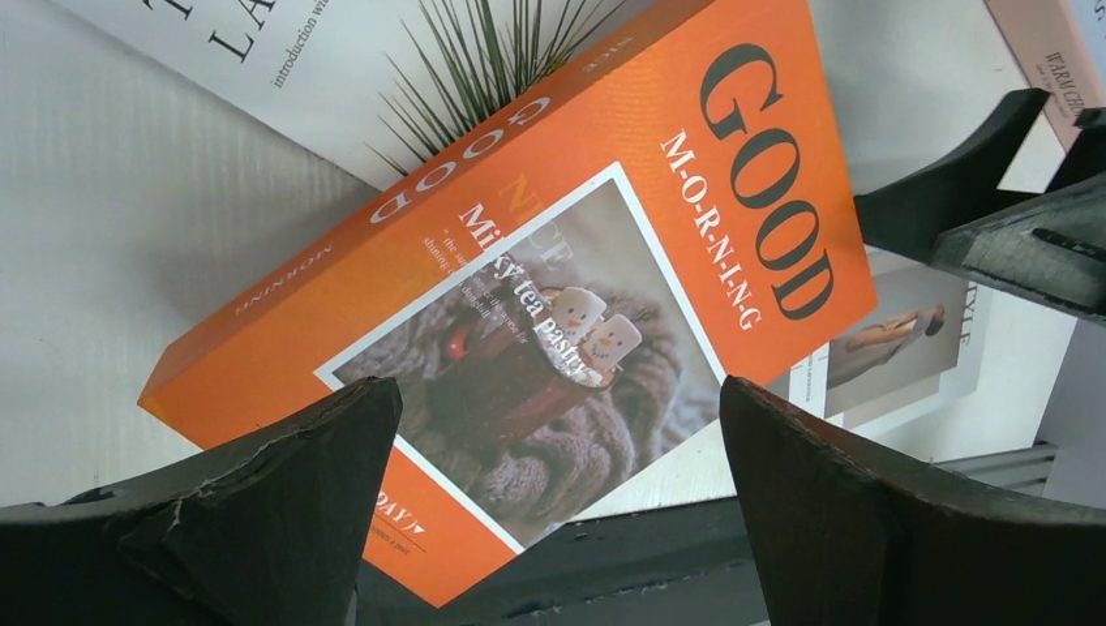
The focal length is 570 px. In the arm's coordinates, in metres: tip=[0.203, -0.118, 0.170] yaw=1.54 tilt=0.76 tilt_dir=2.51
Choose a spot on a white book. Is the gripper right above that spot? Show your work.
White book: pixel (286, 55)
Going straight down, the gripper lands at: (463, 322)
Error right in the picture ≈ -0.049 m
Error up in the picture ≈ 0.095 m
Picture right, in the arm's axes = (cos(yaw), sin(yaw)) = (cos(1.54), sin(1.54)) = (0.031, 1.000)
Picture up, in the arm's axes = (-sin(yaw), cos(yaw)) = (-1.000, 0.031)
Move = error right × picture right + error up × picture up = -0.049 × (0.031, 1.000) + 0.095 × (-1.000, 0.031) = (-0.097, -0.046) m
Target = tip + move = (0.203, -0.118) + (-0.097, -0.046) = (0.106, -0.164) m
Length of the move = √((-0.097)² + (-0.046)²) = 0.107 m
Lined up (within 0.02 m)? 0.107 ≥ 0.02, so no
